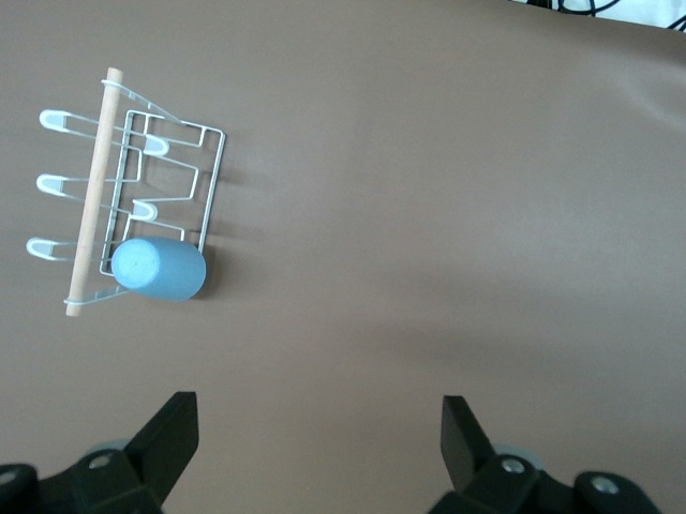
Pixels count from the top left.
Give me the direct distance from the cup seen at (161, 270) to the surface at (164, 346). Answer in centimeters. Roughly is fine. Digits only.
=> 21
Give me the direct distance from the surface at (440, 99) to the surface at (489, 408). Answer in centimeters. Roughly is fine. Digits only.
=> 45
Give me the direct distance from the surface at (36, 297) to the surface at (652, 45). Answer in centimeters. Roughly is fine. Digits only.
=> 93
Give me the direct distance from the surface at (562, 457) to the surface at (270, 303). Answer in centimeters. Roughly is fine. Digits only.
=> 49
